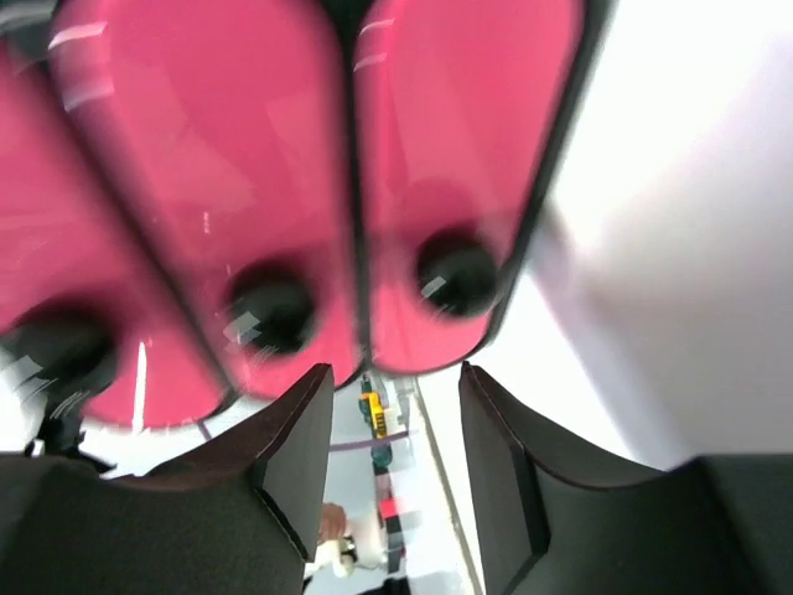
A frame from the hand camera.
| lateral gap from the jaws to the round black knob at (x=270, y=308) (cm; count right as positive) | -3.6 |
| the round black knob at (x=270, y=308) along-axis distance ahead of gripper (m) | 0.011 |
